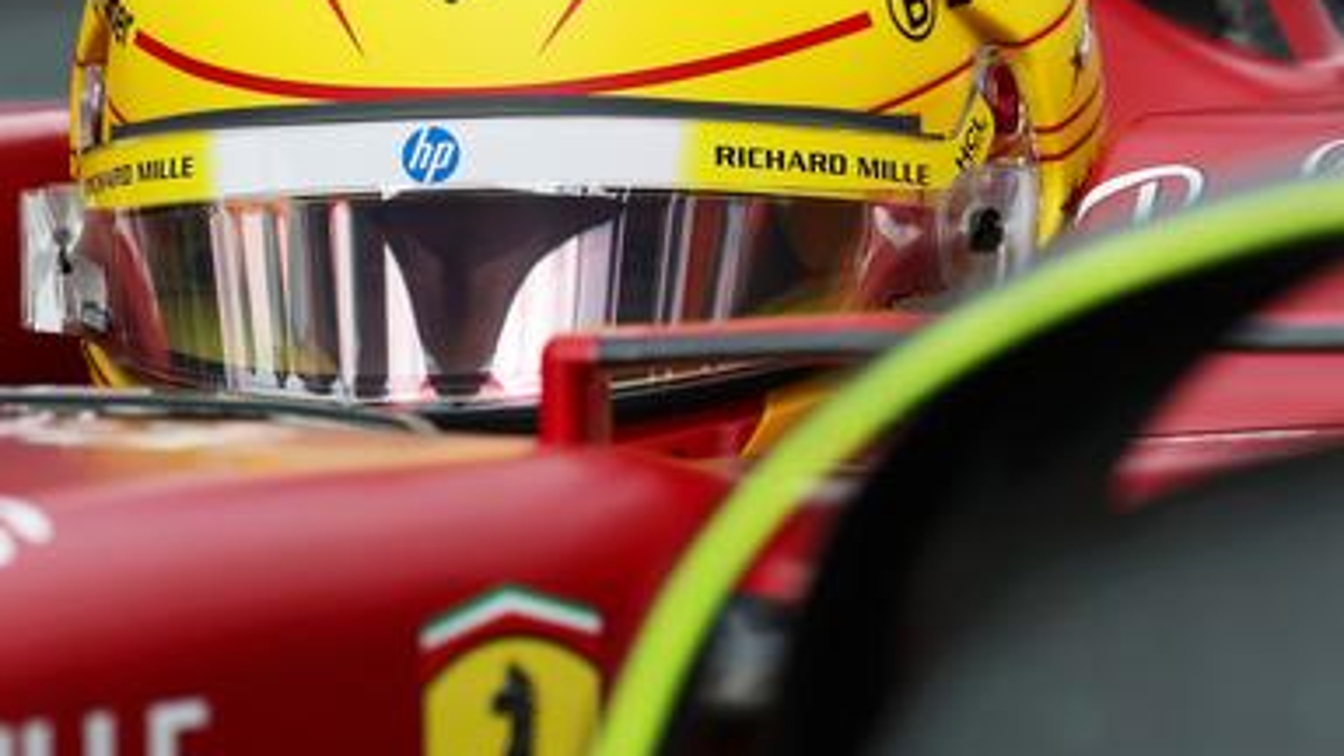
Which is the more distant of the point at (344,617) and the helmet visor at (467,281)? the helmet visor at (467,281)
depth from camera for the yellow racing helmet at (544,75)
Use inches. about 62.8 in
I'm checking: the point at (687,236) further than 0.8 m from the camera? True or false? true
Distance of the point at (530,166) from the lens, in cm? about 157.8 cm
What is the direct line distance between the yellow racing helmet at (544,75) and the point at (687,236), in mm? about 58 mm
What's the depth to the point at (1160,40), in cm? about 178.0 cm
